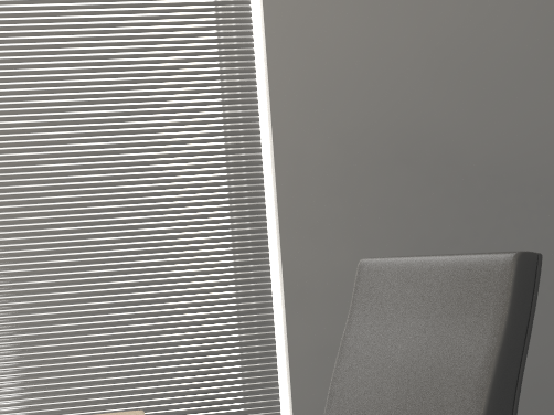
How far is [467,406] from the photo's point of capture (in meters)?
1.48

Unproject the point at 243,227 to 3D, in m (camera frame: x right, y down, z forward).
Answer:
(-0.11, 0.07, 3.15)

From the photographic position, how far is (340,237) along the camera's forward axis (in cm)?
315

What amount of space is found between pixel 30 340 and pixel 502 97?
172cm

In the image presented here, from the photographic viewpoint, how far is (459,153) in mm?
3243

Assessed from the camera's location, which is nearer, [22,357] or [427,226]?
[22,357]

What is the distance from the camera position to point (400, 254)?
318cm

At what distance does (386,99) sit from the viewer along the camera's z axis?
10.5 feet

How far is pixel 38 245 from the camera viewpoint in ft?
9.92

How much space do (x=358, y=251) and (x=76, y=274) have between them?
35.3 inches

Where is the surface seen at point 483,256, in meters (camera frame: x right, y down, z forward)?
(0.33, 0.08, 1.56)

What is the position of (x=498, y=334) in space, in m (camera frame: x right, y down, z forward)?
(0.33, 0.19, 1.47)

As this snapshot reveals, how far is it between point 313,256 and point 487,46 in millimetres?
910

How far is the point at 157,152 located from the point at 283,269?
55 centimetres

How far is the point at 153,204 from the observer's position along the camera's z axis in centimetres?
310

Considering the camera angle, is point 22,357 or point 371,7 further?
point 371,7

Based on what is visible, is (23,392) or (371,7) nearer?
(23,392)

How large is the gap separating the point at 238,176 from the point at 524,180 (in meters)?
0.96

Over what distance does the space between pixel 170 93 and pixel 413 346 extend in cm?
169

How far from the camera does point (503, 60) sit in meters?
3.29

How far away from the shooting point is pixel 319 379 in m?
3.11
